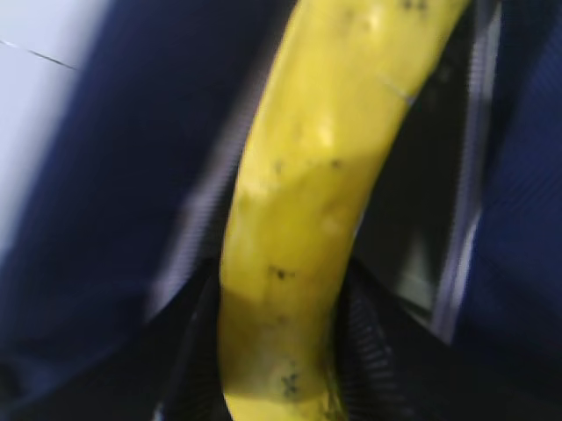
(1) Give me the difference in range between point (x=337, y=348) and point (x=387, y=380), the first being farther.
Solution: 1.5 inches
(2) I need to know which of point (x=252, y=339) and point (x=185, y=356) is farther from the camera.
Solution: point (x=252, y=339)
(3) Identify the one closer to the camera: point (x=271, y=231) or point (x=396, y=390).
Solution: point (x=396, y=390)
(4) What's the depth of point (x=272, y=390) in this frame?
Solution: 3.8 inches
